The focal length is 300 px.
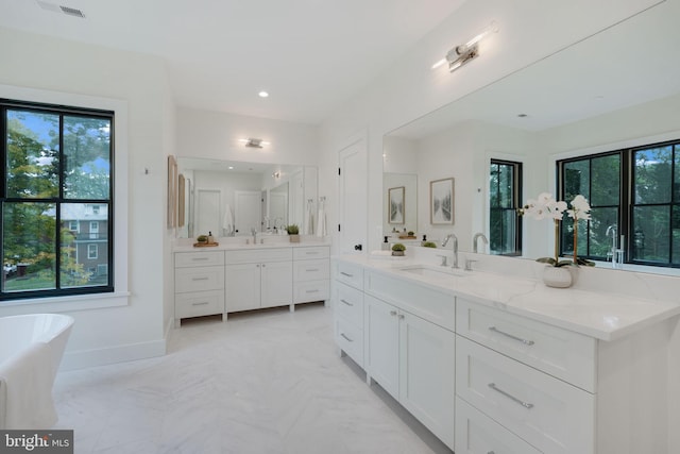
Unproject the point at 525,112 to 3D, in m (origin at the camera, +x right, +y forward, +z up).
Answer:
(1.09, 1.74, 0.67)

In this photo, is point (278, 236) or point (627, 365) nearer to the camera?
point (627, 365)

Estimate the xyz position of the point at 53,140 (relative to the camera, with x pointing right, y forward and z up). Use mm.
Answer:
(-2393, 2484, 719)

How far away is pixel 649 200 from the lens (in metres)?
1.28

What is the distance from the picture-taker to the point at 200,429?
1.77 meters

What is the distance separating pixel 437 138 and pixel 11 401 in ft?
8.77

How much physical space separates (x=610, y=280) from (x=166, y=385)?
2.86 metres

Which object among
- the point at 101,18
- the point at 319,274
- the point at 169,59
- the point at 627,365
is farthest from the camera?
the point at 319,274

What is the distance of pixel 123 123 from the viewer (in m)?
2.60

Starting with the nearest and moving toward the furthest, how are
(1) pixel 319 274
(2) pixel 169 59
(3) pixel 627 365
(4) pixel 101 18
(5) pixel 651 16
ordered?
(3) pixel 627 365
(5) pixel 651 16
(4) pixel 101 18
(2) pixel 169 59
(1) pixel 319 274

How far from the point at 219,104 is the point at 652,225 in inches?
162

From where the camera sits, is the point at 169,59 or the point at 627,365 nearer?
the point at 627,365

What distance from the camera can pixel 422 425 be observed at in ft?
5.85

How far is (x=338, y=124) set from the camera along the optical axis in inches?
154

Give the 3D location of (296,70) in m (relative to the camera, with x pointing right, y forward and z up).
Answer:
(-0.43, 2.99, 1.57)

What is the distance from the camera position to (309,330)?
335 cm

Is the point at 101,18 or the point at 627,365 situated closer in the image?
the point at 627,365

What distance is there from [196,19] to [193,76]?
936mm

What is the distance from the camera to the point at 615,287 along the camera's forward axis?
53.1 inches

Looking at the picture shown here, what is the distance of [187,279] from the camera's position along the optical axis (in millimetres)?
3498

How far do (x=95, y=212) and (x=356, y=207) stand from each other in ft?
8.19

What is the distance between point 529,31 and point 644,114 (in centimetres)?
74

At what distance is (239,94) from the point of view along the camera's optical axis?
3.49 m
